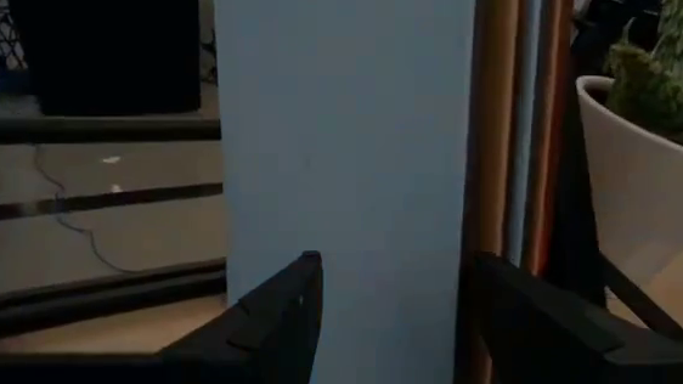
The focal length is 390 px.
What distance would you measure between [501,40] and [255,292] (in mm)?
80

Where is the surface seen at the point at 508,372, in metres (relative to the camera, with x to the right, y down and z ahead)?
(0.036, 0.039, 0.081)

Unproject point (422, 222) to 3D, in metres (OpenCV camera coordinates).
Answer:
(0.023, 0.009, 0.109)

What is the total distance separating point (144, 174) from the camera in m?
1.477

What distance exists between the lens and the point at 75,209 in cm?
128.0

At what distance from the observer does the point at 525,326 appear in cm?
7.4

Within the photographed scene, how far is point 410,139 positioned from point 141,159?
5.384 ft

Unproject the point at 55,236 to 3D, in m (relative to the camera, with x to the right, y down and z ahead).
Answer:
(-0.842, 0.131, 1.183)

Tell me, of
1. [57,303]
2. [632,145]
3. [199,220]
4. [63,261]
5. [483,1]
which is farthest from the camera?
[199,220]

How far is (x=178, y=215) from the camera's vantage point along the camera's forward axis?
4.426 ft

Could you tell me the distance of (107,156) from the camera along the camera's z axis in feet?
4.974

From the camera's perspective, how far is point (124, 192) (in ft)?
4.536

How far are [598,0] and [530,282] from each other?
3.147 meters

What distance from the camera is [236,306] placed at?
0.236ft

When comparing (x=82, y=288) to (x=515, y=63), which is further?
(x=82, y=288)

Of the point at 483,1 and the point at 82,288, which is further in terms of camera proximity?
the point at 82,288

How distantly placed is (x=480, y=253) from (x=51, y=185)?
1598 millimetres

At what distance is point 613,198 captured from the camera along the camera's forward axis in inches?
5.79

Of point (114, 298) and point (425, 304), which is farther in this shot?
point (114, 298)

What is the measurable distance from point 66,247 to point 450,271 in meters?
1.345

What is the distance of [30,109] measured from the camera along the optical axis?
1.633 meters

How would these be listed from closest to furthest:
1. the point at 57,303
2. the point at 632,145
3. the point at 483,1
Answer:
the point at 483,1, the point at 632,145, the point at 57,303
